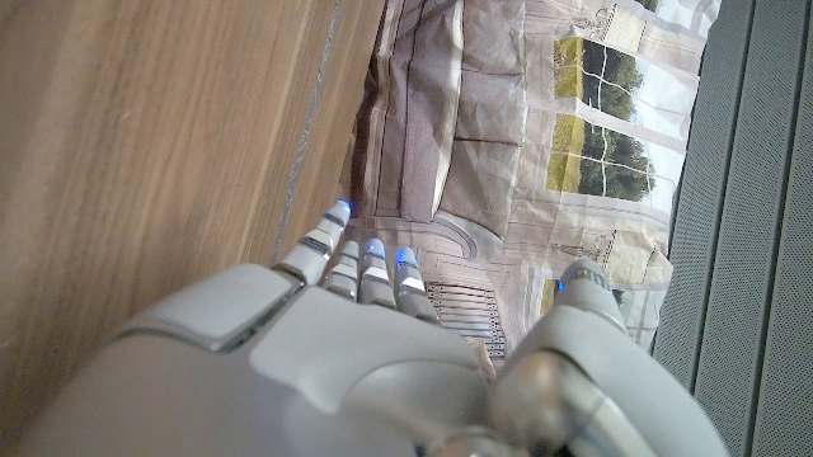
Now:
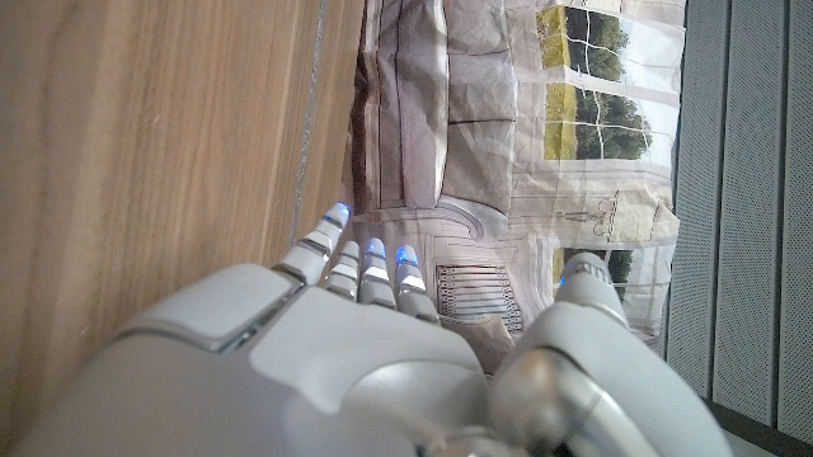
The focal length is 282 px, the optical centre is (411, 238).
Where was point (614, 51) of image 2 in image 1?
[627, 90]
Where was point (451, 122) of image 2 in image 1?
[457, 138]
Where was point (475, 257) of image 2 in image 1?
[465, 277]
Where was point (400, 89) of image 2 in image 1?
[410, 98]
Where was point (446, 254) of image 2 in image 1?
[435, 271]
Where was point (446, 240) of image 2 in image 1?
[437, 257]
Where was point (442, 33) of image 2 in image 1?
[458, 48]
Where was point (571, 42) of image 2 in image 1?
[585, 75]
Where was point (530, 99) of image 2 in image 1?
[538, 127]
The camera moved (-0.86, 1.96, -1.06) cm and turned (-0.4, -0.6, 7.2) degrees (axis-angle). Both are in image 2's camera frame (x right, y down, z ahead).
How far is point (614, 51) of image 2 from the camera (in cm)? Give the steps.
Match in image 1: (627, 90)
Lens distortion: small, but non-square pixels can throw off triangulation
Depth ≈ 68.0 cm
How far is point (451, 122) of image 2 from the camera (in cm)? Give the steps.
Match in image 1: (457, 138)
Lens distortion: small, but non-square pixels can throw off triangulation
Depth ≈ 64.2 cm
